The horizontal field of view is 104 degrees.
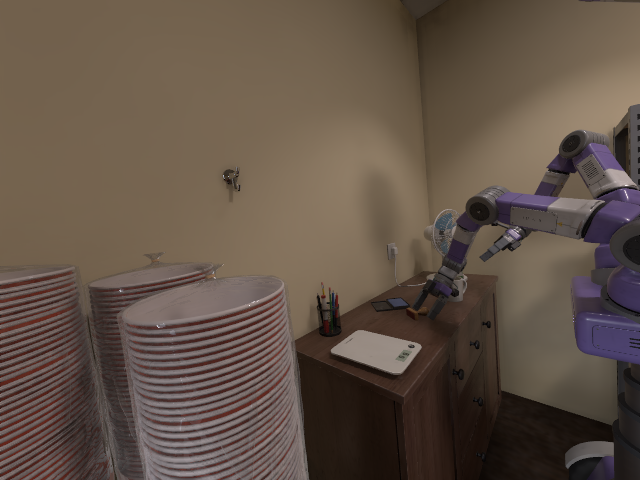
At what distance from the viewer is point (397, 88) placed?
149.6cm

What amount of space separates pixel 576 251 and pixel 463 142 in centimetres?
85.7

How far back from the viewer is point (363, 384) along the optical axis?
2.059ft

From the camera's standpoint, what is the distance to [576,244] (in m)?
1.318

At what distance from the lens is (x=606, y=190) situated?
756 mm

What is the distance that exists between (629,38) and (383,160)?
1.166m

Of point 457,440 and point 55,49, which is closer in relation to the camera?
point 55,49

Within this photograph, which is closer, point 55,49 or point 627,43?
point 55,49

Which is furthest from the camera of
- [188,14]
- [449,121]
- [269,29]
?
[449,121]

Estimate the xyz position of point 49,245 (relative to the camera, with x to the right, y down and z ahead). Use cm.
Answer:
(-49.7, 1.0, 46.2)

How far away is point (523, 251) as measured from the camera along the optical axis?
1471 millimetres

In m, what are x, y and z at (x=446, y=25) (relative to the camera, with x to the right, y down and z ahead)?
(0.803, -1.361, 1.599)

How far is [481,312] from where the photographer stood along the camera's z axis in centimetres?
115.3

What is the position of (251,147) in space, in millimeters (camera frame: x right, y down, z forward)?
(-210, -284, 773)

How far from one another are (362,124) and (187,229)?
0.956 meters

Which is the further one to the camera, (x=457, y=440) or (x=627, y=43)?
(x=627, y=43)

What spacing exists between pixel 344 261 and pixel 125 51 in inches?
35.88

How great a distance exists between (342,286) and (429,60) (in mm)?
1658

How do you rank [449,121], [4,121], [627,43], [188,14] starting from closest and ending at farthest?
[4,121], [188,14], [627,43], [449,121]

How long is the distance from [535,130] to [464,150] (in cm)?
34.7

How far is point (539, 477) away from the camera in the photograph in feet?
3.598

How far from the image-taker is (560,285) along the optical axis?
1379mm

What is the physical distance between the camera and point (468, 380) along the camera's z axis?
0.971 meters
